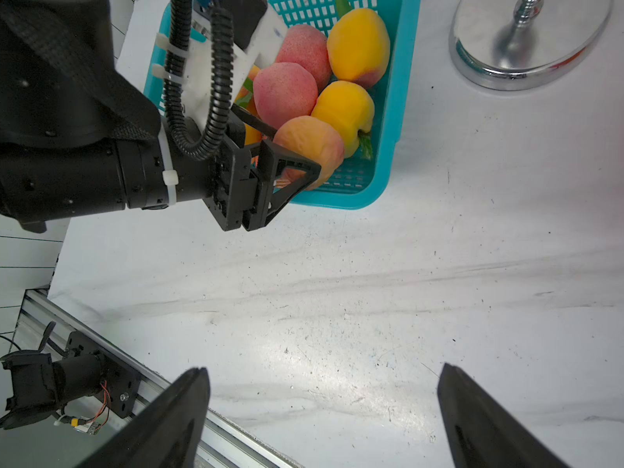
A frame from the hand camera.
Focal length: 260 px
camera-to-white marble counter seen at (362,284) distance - 13 inches.
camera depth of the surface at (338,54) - 12 inches.
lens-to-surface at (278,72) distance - 12 inches.
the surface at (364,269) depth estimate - 13 inches.
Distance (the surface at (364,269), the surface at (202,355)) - 11 inches.
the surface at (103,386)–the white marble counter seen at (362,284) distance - 18 inches.
